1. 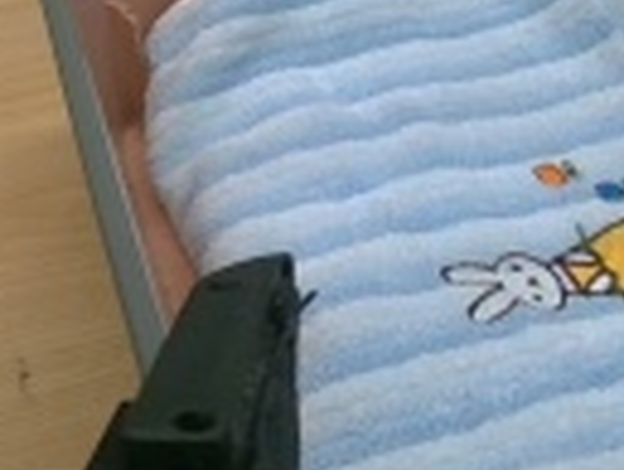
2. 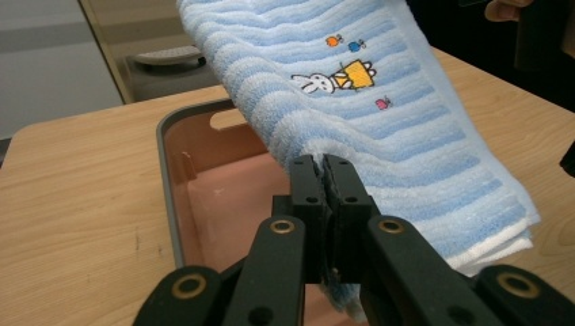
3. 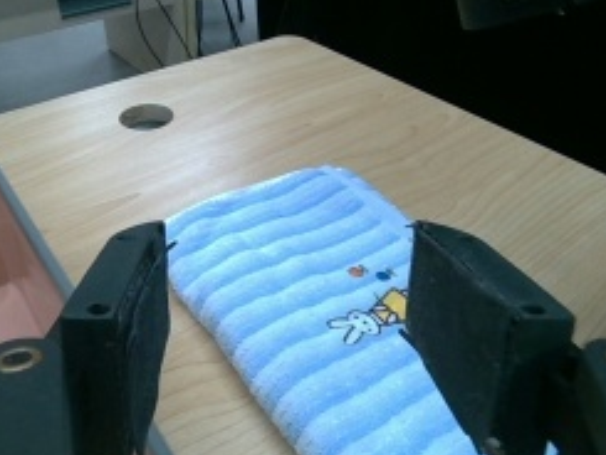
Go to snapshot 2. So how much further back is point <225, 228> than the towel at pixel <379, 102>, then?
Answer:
12.0 centimetres
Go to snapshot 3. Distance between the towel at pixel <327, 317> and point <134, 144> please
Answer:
24.2 centimetres
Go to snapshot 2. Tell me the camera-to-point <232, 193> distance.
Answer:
33.4 centimetres
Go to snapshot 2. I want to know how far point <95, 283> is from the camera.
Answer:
26.1 centimetres
